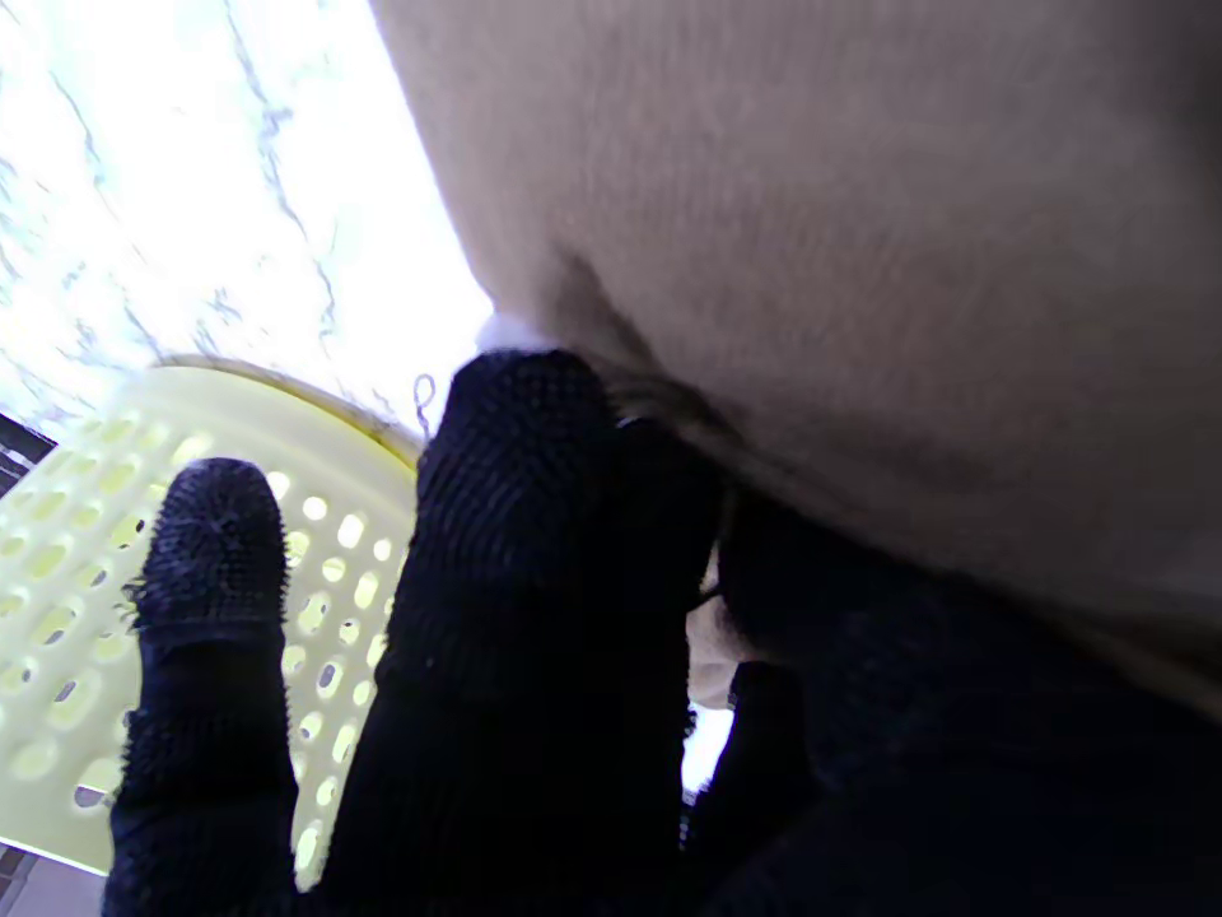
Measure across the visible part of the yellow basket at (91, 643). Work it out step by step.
Physical size: about 16.5 cm
Endpoints: (29, 850), (176, 367)
Size in the image = sqrt((176 - 29)^2 + (850 - 367)^2) = 505 px
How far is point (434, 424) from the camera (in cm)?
26.8
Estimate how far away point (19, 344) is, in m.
0.336
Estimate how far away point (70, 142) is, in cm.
19.8
